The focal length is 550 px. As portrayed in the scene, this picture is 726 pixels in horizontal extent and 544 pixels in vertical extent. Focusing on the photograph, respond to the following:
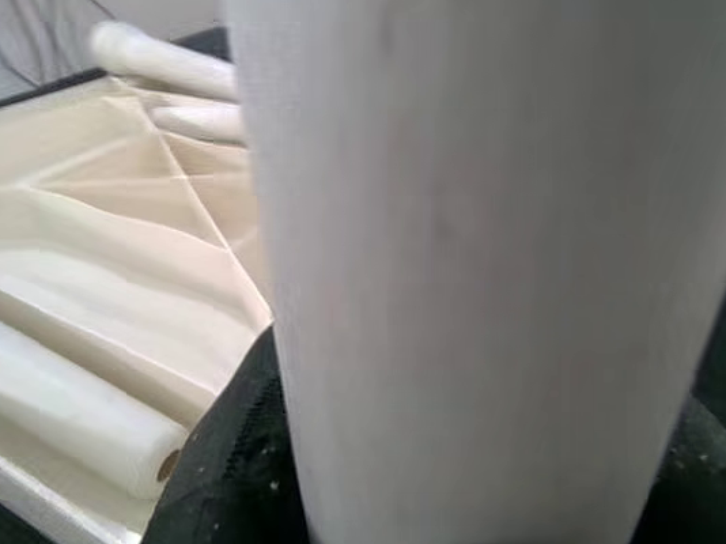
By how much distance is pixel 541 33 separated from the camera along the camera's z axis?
3.7 cm

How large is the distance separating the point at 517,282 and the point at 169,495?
0.147 feet

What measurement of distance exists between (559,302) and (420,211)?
0.046 feet

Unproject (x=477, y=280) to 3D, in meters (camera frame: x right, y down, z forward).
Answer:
(0.009, 0.001, 0.045)

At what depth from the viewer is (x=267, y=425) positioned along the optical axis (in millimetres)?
64

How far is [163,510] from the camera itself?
0.061 meters

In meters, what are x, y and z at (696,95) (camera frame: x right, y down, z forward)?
(0.024, -0.013, 0.038)

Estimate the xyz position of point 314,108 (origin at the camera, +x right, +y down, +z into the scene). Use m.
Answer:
(-0.004, -0.013, 0.044)

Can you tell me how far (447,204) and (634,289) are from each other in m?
0.018

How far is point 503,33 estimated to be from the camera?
1.46 inches

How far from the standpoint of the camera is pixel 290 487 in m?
0.062

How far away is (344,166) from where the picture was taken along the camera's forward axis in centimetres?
4.5

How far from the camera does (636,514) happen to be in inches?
2.37

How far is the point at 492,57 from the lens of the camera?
0.124 feet

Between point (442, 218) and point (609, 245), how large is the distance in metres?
0.014

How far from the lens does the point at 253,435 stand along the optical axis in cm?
6.3

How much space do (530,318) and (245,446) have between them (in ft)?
0.116
